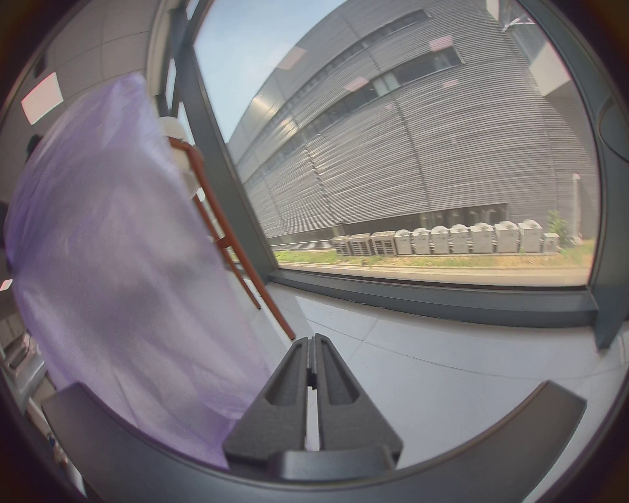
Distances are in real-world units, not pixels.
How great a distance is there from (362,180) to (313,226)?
0.306 m

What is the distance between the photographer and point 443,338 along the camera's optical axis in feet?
1.056

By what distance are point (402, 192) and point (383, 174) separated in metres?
0.070

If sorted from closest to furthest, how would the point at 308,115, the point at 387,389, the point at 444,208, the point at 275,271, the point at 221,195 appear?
1. the point at 387,389
2. the point at 444,208
3. the point at 308,115
4. the point at 221,195
5. the point at 275,271

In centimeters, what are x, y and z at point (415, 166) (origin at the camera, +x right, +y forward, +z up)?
(25.2, 35.5, 21.2)

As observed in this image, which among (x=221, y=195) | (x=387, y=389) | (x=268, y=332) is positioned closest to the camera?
(x=387, y=389)

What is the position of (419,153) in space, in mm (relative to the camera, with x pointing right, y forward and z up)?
(253, 330, 236)

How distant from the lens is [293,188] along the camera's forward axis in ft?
2.246

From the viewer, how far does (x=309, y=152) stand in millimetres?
539

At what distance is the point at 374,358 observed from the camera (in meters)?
0.365

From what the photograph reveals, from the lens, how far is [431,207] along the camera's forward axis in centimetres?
37.5

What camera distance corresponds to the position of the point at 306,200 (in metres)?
0.671

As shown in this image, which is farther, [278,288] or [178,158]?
[278,288]

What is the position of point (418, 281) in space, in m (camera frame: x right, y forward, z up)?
(0.330, 0.477, -0.092)

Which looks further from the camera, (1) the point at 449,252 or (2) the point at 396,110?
(1) the point at 449,252

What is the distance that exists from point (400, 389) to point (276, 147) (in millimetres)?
869

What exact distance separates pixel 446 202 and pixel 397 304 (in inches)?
12.31

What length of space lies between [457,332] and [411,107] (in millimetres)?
545

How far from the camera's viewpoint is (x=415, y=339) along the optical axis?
0.362 m

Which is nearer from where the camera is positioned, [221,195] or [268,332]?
[268,332]

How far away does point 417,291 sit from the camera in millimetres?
448

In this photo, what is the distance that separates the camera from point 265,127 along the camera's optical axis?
0.603 metres

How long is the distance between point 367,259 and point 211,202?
1.753ft
